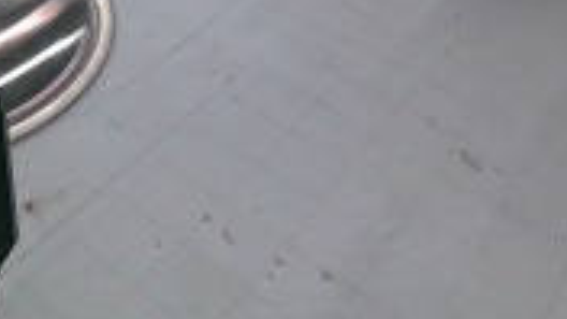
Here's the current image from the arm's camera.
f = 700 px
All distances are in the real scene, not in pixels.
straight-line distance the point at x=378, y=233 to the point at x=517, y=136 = 7.5 centimeters
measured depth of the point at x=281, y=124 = 24.3 centimeters
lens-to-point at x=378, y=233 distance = 21.9 centimeters
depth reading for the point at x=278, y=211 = 21.8 centimeters
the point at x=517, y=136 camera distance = 25.9 centimeters
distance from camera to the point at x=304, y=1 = 29.4 centimeters
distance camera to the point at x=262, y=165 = 22.9 centimeters
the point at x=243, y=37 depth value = 27.2 centimeters
